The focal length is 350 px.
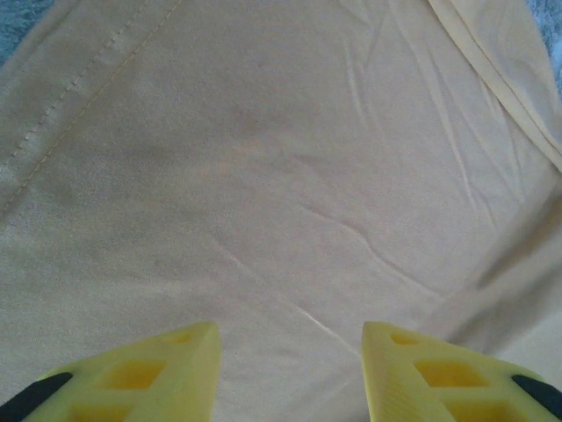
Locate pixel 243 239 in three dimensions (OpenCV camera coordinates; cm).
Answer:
(-1.6, 1.1, 13.4)

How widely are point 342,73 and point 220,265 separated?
0.295 ft

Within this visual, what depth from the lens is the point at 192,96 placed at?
0.113 m

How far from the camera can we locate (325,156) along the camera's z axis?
14.4cm

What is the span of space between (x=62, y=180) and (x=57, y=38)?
0.128 feet

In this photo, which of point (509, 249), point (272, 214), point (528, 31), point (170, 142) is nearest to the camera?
point (170, 142)

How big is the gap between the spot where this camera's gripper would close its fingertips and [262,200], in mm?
58

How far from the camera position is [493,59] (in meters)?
0.181

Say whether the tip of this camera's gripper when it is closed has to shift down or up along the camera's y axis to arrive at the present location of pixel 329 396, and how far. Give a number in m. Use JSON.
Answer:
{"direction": "down", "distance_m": 0.062}

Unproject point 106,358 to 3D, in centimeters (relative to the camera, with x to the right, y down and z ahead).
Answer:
(-3.7, 3.0, 7.0)

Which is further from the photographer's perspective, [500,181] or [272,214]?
[500,181]

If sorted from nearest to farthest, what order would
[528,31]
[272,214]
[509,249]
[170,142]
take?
[170,142] < [272,214] < [528,31] < [509,249]

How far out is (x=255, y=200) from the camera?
133 mm

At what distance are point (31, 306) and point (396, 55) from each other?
16.5 cm

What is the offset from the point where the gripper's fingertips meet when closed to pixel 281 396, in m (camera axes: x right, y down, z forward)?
(-0.003, 0.053, 0.070)

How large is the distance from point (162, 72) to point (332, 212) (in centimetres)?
8.6

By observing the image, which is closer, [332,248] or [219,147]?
[219,147]

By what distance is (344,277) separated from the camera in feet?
0.542

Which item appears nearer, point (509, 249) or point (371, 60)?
point (371, 60)

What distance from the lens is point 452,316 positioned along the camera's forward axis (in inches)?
8.55

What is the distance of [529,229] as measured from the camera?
24.3cm

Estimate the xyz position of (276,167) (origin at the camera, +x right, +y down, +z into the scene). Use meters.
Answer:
(-0.004, -0.017, 0.134)

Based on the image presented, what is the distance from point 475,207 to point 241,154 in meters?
0.152

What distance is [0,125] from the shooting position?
9.1cm

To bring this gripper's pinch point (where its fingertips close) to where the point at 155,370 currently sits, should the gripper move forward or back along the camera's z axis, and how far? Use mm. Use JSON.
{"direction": "back", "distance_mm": 22}

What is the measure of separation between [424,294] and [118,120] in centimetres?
17.7

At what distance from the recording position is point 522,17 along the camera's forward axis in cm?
18.5
